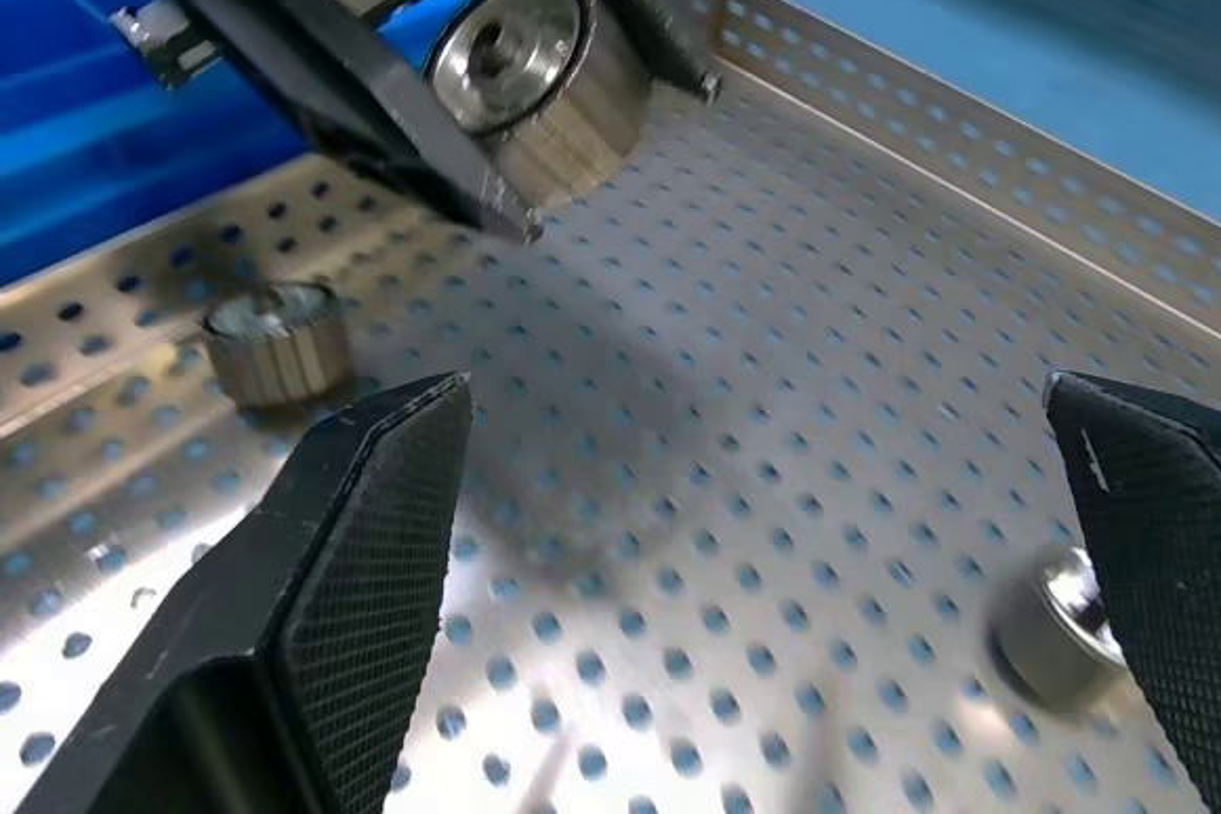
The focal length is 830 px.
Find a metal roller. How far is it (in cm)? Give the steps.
Pixel: (534, 68)
Edge pixels: (477, 141), (616, 26)
Apparent size = sqrt((616 - 477)**2 + (141 - 26)**2) = 180 px
Physical size ~ 3.0 cm
Distance from the camera = focal length * physical size / apparent size = 830 * 3.0 / 180 = 13.8 cm
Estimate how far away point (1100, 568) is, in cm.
8.9
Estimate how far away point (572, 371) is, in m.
0.26
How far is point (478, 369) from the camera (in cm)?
25.6
